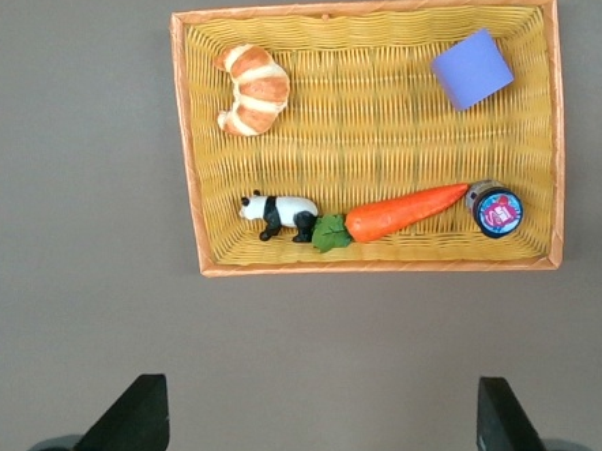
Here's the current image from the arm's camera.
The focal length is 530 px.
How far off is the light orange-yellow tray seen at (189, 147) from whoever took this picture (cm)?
Approximately 57.1 centimetres.

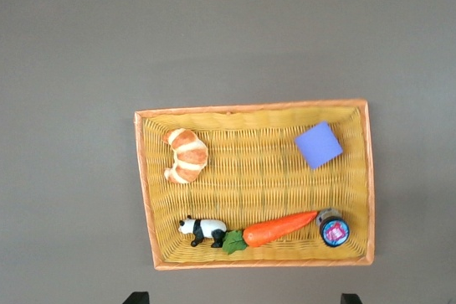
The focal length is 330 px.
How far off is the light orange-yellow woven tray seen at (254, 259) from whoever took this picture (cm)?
Approximately 59.3 centimetres.

